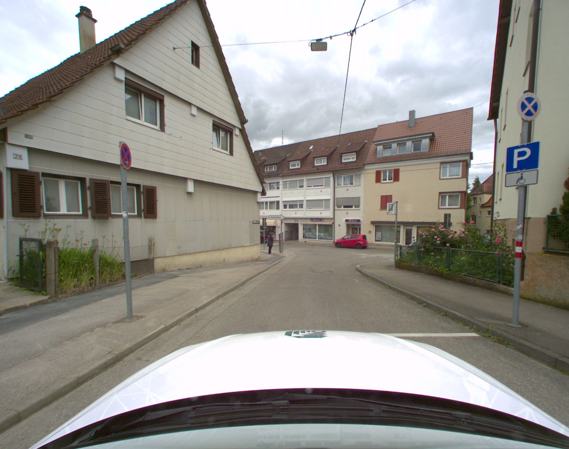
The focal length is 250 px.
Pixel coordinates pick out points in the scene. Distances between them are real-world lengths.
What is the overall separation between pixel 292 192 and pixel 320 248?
11.3 metres

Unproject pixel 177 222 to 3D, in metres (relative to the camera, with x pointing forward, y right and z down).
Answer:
(9.68, -3.91, -0.05)

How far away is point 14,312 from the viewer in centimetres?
467

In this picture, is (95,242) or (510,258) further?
(95,242)

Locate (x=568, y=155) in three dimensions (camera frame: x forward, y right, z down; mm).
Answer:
(4740, 5704, -1370)

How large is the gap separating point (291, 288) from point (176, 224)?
4.99 metres

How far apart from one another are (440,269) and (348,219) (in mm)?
22225

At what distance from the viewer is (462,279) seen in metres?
7.12

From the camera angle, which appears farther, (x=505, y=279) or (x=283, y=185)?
(x=283, y=185)

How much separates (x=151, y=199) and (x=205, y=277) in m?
3.14

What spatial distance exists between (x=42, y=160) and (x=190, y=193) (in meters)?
4.18

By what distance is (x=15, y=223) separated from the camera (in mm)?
6178

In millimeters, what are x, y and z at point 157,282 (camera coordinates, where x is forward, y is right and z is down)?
(7498, -3617, 1663)

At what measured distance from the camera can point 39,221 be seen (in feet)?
21.3

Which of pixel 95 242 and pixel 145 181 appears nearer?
pixel 95 242

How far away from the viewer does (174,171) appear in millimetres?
9265

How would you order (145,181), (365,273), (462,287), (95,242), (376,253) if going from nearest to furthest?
(462,287) → (95,242) → (145,181) → (365,273) → (376,253)

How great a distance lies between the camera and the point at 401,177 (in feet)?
87.1

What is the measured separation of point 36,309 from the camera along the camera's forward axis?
479cm

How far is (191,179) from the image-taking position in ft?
33.2

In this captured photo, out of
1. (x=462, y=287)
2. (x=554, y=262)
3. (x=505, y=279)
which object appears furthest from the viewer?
(x=462, y=287)

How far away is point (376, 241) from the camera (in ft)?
93.8

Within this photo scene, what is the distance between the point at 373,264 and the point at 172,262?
10.8 meters
